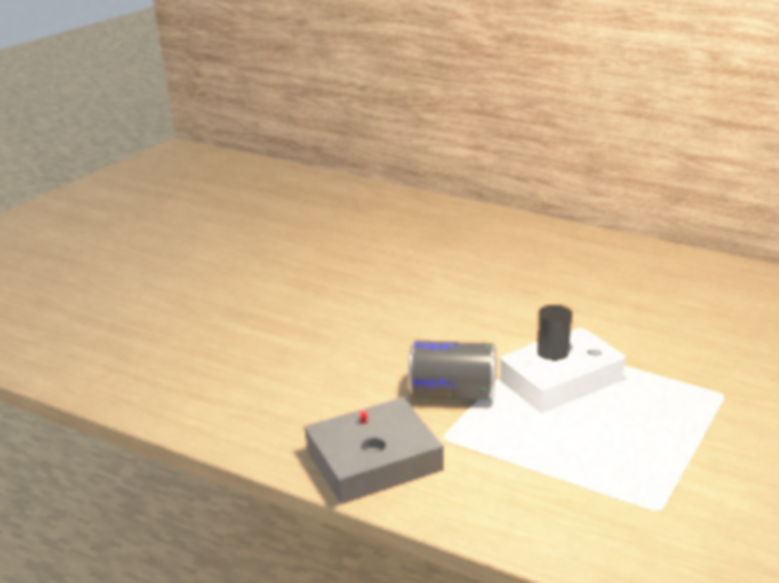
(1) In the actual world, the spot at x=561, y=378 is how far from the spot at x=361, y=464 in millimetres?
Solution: Roughly 292 millimeters.
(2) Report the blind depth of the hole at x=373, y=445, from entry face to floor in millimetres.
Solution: Roughly 14 millimeters.
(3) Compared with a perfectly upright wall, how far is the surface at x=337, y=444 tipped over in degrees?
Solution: Roughly 90°.
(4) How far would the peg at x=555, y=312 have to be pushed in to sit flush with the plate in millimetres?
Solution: Roughly 61 millimeters.
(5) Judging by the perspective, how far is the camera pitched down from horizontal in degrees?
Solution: Roughly 28°.
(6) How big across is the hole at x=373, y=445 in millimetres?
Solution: Roughly 30 millimeters.
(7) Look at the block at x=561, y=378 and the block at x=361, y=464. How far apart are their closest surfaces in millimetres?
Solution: Roughly 150 millimeters.
